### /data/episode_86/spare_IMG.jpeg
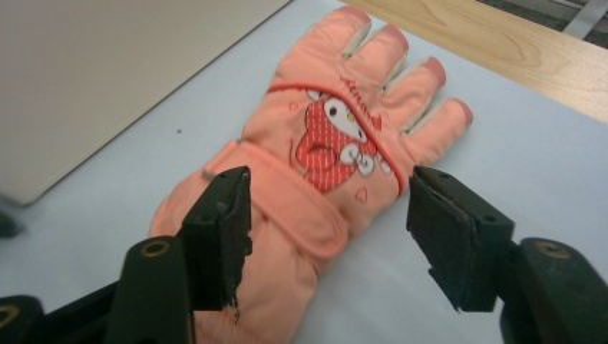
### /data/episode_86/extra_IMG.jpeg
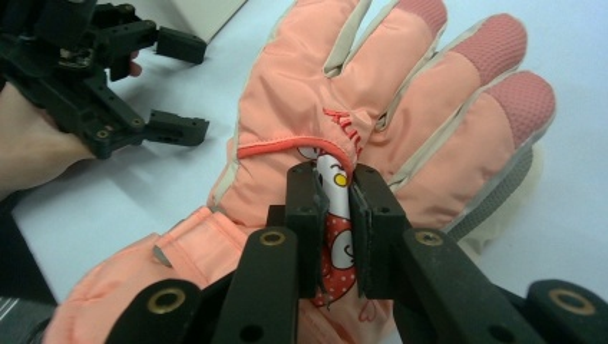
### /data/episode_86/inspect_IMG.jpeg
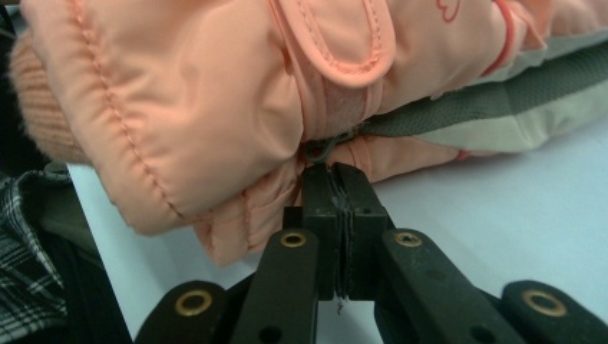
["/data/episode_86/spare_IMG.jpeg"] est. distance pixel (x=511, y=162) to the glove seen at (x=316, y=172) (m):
0.129
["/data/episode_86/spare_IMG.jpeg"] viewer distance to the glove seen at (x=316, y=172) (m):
0.140
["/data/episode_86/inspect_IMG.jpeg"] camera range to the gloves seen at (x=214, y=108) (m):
0.082
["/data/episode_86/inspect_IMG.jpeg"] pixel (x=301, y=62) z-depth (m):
0.078
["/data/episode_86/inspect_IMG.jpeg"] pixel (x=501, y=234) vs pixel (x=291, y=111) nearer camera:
pixel (x=291, y=111)
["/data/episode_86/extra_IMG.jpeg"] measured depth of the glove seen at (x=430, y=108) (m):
0.096
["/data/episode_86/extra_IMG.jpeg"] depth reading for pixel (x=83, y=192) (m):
0.262
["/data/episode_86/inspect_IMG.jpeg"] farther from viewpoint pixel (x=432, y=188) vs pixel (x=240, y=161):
pixel (x=432, y=188)
